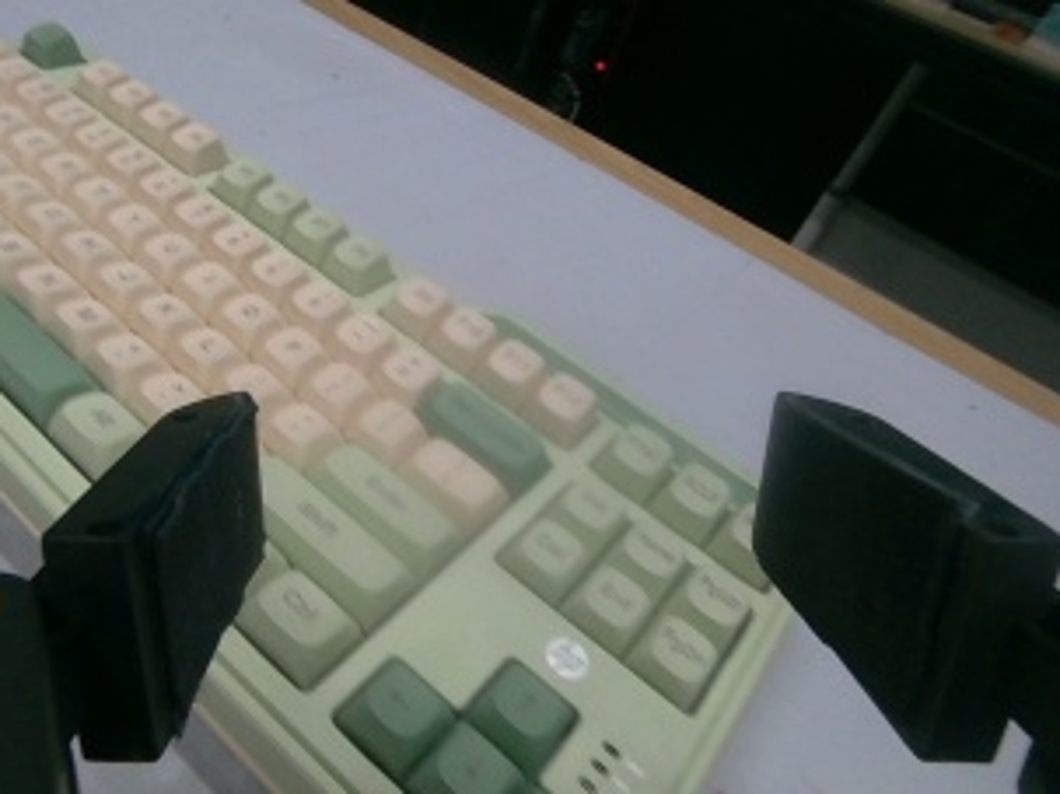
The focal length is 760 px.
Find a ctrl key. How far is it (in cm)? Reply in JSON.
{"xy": [295, 620], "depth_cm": 16.1}
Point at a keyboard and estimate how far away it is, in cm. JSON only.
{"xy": [498, 645], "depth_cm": 17.5}
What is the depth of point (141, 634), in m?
0.068
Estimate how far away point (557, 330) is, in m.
0.322
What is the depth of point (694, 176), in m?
1.738
